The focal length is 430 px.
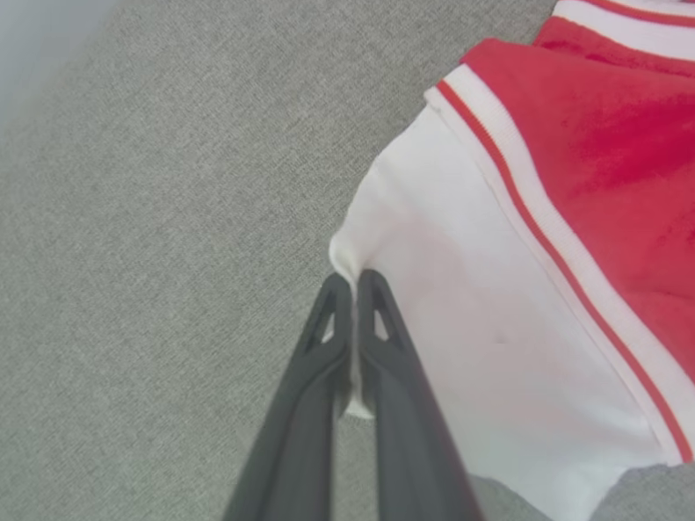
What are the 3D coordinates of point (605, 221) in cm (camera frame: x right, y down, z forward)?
(9.5, -1.4, 15.0)

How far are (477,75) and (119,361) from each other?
20.4cm

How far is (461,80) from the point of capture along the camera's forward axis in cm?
16.2

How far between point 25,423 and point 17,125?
0.17 meters

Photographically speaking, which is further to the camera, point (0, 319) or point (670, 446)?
point (0, 319)

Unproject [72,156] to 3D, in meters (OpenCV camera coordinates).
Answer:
(-0.146, -0.055, 0.232)

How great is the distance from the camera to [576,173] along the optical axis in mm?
152

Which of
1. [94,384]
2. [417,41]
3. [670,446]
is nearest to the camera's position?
[670,446]

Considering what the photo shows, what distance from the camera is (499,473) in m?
0.16

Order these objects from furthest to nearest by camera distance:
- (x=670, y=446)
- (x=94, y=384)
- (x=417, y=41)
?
(x=94, y=384) > (x=417, y=41) > (x=670, y=446)

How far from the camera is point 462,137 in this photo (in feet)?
0.52

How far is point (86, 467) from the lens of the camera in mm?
210

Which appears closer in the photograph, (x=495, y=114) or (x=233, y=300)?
(x=495, y=114)

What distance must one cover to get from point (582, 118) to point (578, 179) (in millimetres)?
23

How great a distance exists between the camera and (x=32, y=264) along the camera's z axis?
0.23 m

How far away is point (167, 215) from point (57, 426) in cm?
11.9

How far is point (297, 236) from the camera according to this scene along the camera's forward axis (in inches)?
7.41

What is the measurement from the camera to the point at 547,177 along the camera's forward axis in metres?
0.15

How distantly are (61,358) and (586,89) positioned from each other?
0.870ft

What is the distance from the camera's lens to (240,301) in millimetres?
193

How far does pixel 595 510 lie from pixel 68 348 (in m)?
0.24

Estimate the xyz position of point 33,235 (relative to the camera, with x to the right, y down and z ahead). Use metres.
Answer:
(-0.166, -0.013, 0.232)
